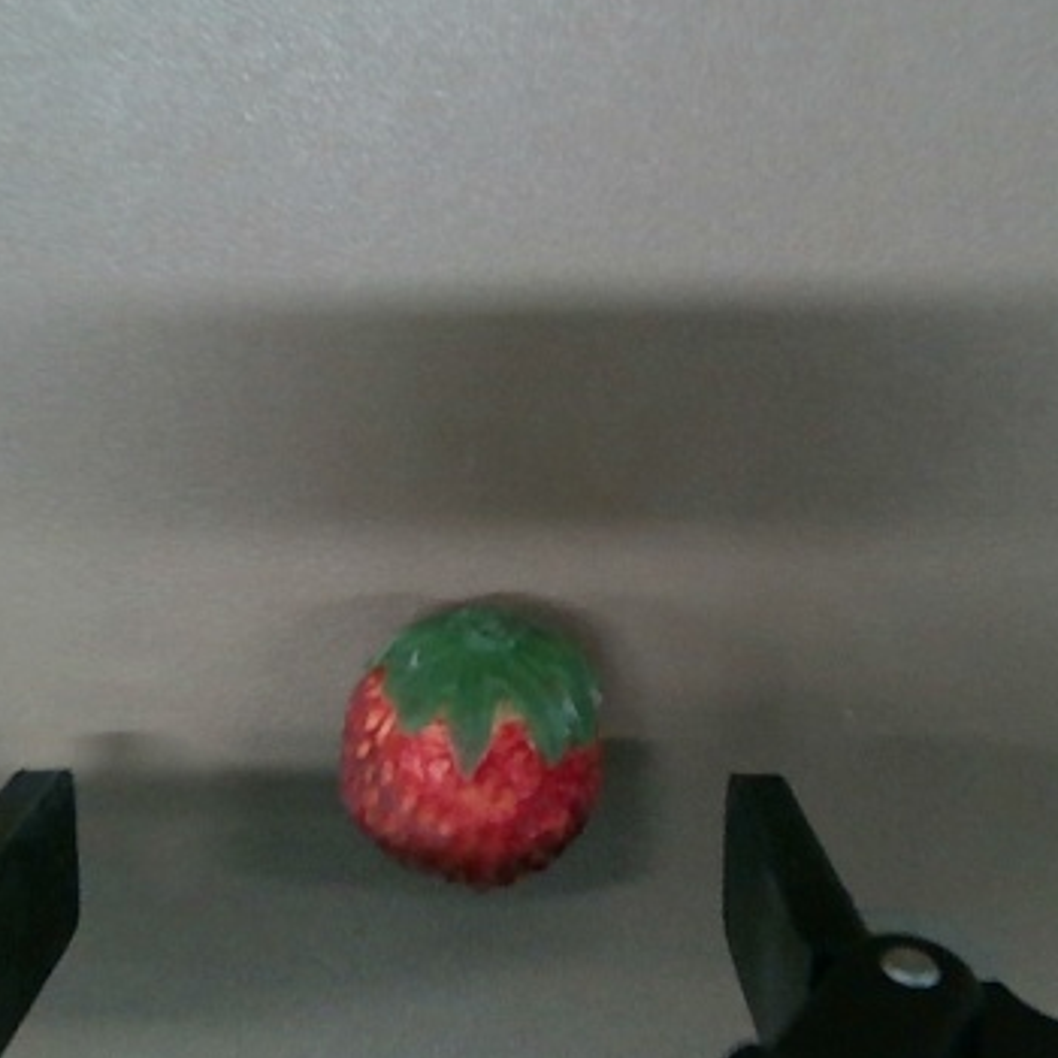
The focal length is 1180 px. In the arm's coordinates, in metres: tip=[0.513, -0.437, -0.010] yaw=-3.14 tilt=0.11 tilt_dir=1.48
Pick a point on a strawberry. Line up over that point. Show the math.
Strawberry: at (470, 745)
Spot straight below the gripper: (401, 806)
Gap right in the picture ≈ 0.010 m
Gap up in the picture ≈ 0.020 m
Picture right, in the arm's axes = (cos(yaw), sin(yaw)) = (cos(-3.14), sin(-3.14)) = (-1.000, -0.002)
Picture up, in the arm's axes = (-sin(yaw), cos(yaw)) = (0.002, -1.000)
Move = gap right × picture right + gap up × picture up = 0.010 × (-1.000, -0.002) + 0.020 × (0.002, -1.000) = (-0.010, -0.020) m
Goal = tip + move = (0.513, -0.437) + (-0.010, -0.020) = (0.503, -0.457) m
Distance to move = √((-0.010)² + (-0.020)²) = 0.022 m
Lined up already (within 0.02 m)? 0.022 ≥ 0.02, so no
